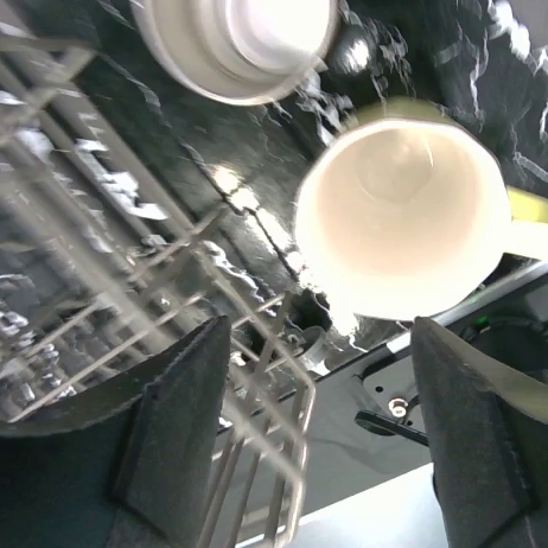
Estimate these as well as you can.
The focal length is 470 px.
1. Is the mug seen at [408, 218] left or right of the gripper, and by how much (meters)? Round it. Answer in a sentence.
The lateral move that lines the hand up with the mug seen at [408, 218] is 0.05 meters to the right.
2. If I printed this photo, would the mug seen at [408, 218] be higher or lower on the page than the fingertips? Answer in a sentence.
In the photo, the mug seen at [408, 218] appears higher than the fingertips.
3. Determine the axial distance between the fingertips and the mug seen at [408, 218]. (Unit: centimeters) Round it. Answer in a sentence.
For the fingertips to be even with the mug seen at [408, 218], the arm must advance 10 centimeters.
